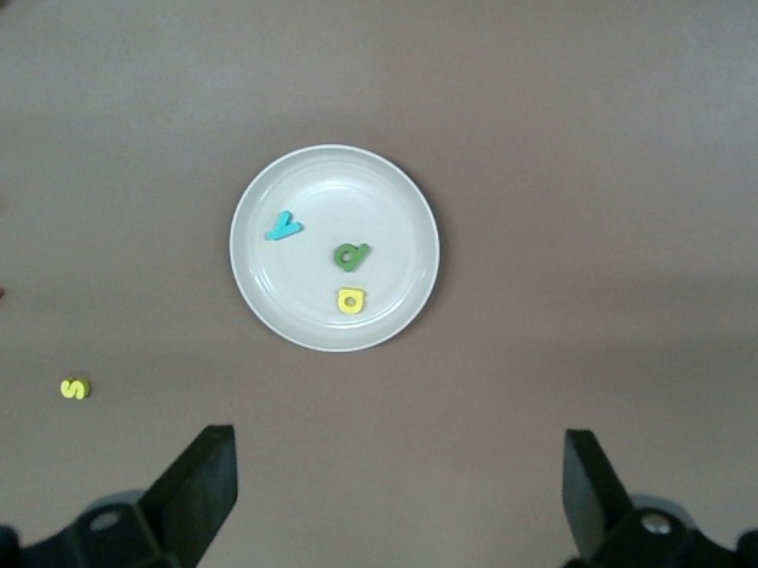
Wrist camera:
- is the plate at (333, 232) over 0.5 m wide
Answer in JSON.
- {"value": false}
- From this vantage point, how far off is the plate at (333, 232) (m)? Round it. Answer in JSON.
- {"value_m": 0.54}
